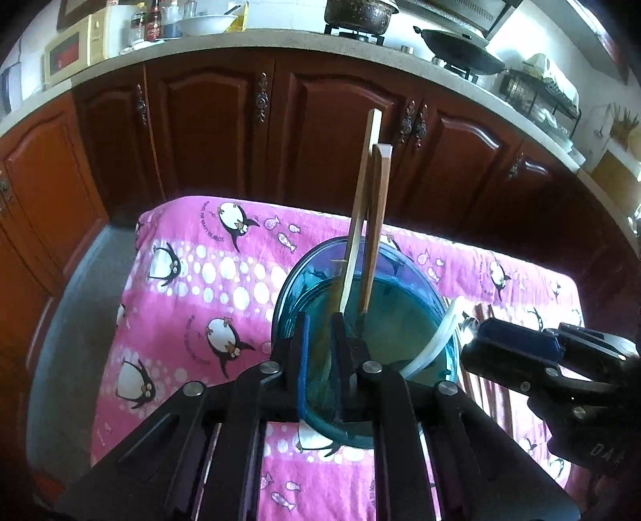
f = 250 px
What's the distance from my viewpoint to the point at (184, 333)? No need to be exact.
222 mm
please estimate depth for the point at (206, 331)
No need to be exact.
229 mm
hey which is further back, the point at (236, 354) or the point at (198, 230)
The point at (198, 230)
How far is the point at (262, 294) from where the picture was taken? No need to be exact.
267 mm
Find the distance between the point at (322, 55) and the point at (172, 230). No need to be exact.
535 mm
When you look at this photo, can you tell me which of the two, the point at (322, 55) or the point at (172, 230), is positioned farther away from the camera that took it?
The point at (322, 55)
